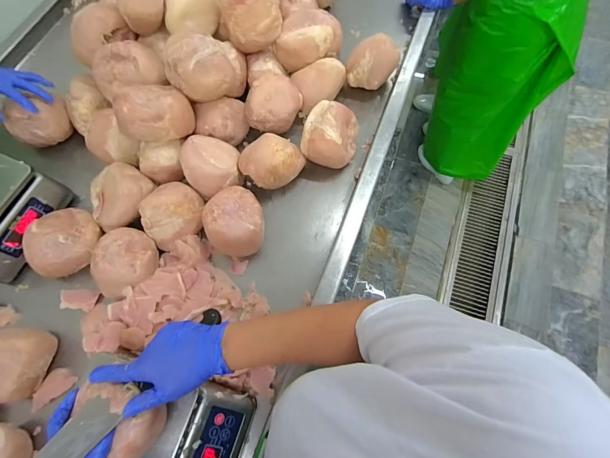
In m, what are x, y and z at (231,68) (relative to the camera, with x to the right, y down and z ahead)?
(-0.148, -0.322, 0.682)

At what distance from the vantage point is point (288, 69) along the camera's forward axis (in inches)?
31.33

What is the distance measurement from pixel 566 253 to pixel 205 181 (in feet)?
5.286

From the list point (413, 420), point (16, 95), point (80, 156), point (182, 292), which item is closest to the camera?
point (413, 420)

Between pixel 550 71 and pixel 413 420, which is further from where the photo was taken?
pixel 550 71

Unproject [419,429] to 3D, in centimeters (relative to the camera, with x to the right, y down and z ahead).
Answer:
(7.0, 12.2, 20.8)

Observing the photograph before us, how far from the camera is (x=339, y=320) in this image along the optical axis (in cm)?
43.3

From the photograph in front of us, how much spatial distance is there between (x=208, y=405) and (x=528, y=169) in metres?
1.831

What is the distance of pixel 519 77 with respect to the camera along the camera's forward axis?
109.4cm

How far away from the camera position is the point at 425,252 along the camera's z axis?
1.544m

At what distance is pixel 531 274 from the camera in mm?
1491

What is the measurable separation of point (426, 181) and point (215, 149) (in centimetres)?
126.3

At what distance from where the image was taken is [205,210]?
25.99 inches

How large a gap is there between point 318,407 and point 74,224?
0.614 meters

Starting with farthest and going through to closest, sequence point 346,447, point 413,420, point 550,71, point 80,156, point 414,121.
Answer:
point 414,121, point 550,71, point 80,156, point 346,447, point 413,420

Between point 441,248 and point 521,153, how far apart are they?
0.703 metres

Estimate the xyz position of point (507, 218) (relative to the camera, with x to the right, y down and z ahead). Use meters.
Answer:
(0.955, -0.050, 1.605)

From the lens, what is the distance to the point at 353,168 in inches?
30.16

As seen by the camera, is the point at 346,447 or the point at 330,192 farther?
the point at 330,192

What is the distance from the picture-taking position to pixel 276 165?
26.84 inches

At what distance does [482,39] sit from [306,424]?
3.929 feet

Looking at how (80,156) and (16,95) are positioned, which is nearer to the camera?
(16,95)

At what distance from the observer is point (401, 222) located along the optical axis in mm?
1606
